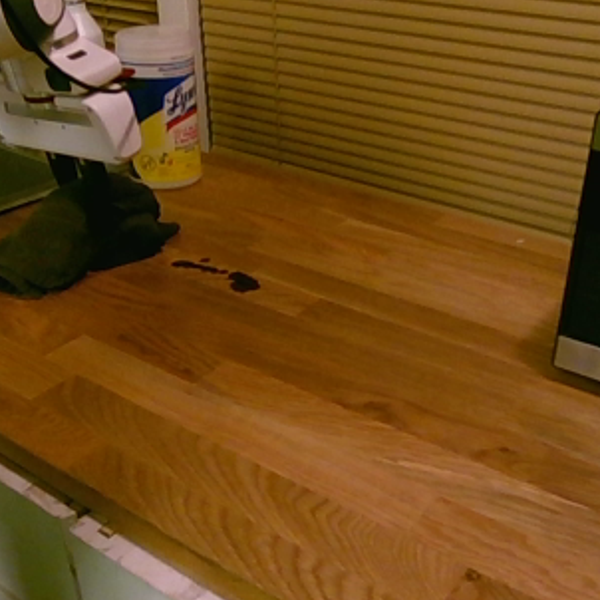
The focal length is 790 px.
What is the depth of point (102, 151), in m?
0.817
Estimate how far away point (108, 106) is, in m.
0.780
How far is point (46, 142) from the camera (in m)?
0.863
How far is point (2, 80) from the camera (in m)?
0.857
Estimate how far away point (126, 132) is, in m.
0.800
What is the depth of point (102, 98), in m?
0.779
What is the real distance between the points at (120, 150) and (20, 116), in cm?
15.0
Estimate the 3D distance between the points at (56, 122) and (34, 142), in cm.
5.8
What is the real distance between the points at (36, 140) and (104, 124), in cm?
13.3
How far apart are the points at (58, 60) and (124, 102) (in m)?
0.072
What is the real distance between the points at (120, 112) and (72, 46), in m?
0.080
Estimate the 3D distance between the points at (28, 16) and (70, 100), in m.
0.118
